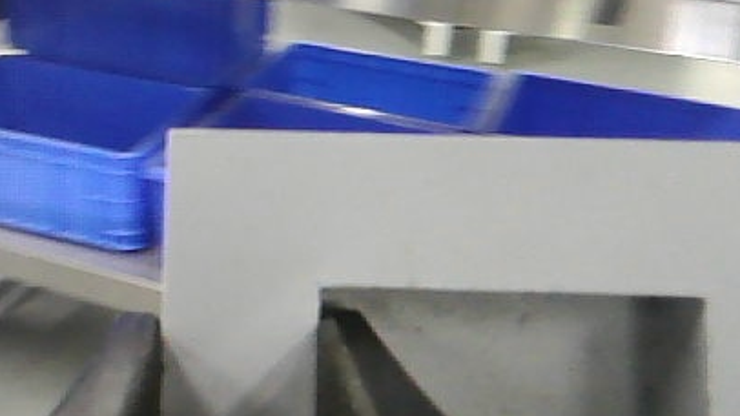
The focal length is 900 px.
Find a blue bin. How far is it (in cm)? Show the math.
Location: (135, 30)
Endpoints: (7, 11), (263, 48)
Apparent size = sqrt((263 - 7)^2 + (48 - 11)^2) = 259 px
True size ≈ 48.5 cm
Distance from the camera = focal length * true size / apparent size = 900 * 48.5 / 259 = 168.5 cm
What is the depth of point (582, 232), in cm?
11.3
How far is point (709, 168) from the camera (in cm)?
11.3
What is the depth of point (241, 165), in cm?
11.5
